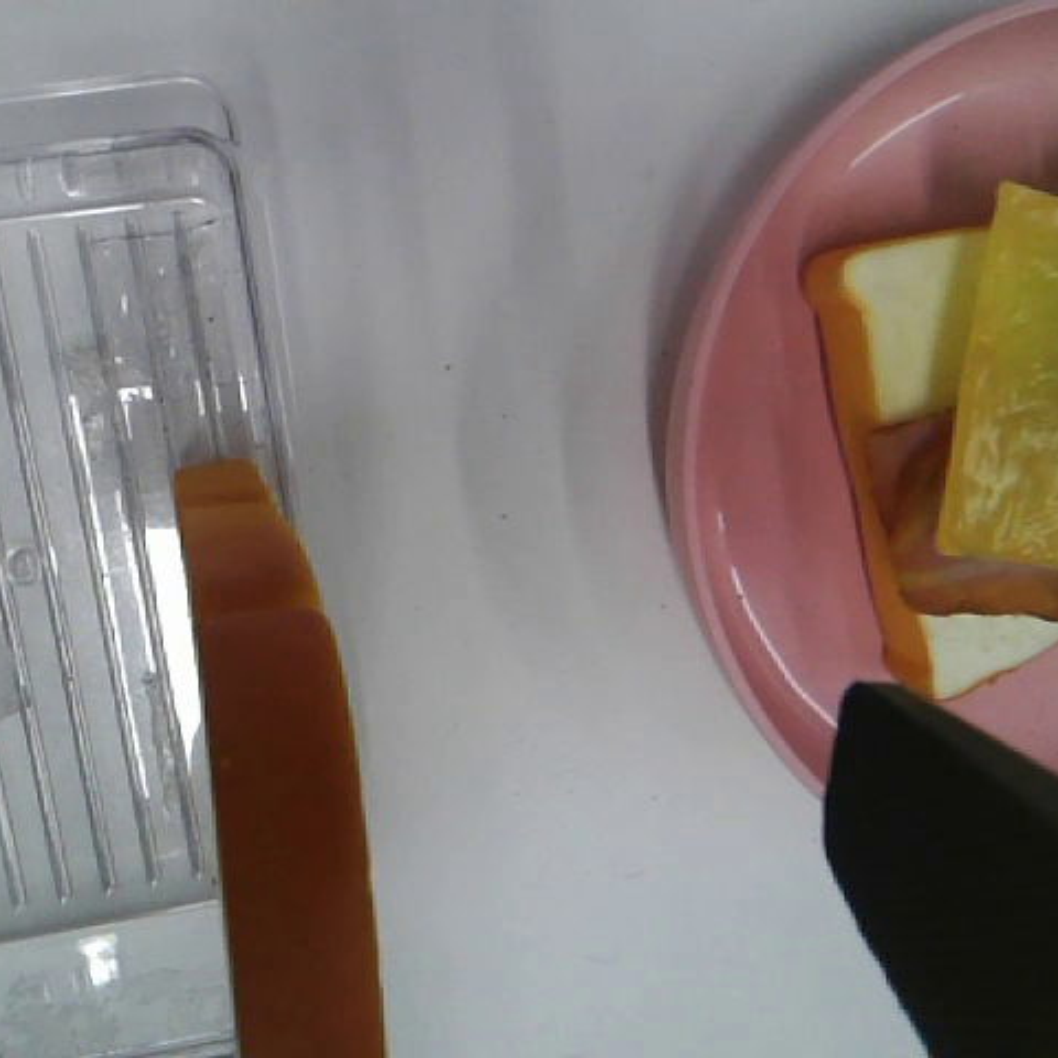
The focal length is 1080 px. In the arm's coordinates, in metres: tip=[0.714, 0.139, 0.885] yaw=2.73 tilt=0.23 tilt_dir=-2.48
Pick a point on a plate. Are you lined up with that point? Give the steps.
Plate: at (997, 100)
Spot straight below the gripper: (370, 695)
Offset right in the image ≈ 0.160 m
Offset up in the image ≈ 0.100 m
Image right, in the arm's axes = (cos(yaw), sin(yaw)) = (cos(2.73), sin(2.73)) = (-0.916, 0.400)
Image up, in the arm's axes = (-sin(yaw), cos(yaw)) = (-0.400, -0.916)
Move = offset right * image right + offset up * image up = 0.160 * (-0.916, 0.400) + 0.100 * (-0.400, -0.916) = (-0.187, -0.028) m
New position = tip + move = (0.714, 0.139) + (-0.187, -0.028) = (0.527, 0.111) m
Distance to move = sqrt((-0.187)^2 + (-0.028)^2) = 0.189 m
Lined up (within 0.02 m)? 0.189 >= 0.02, so no
